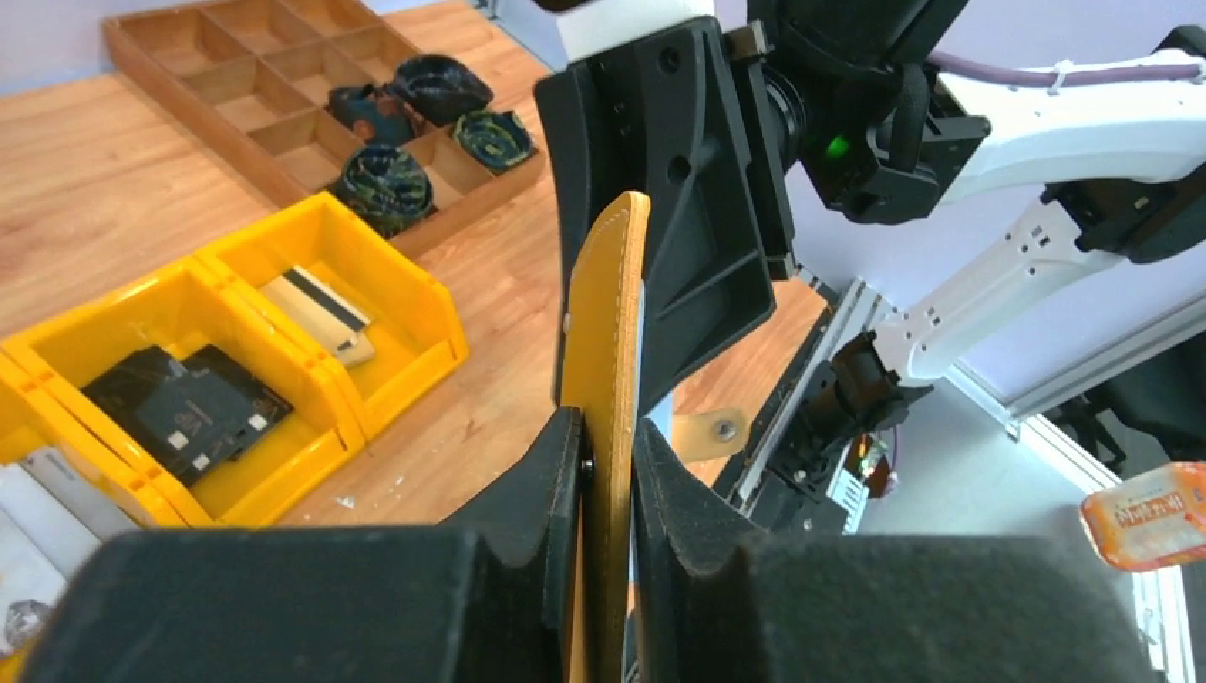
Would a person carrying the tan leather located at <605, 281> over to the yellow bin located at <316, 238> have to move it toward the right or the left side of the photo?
Left
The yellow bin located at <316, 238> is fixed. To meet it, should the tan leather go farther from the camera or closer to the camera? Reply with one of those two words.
Farther
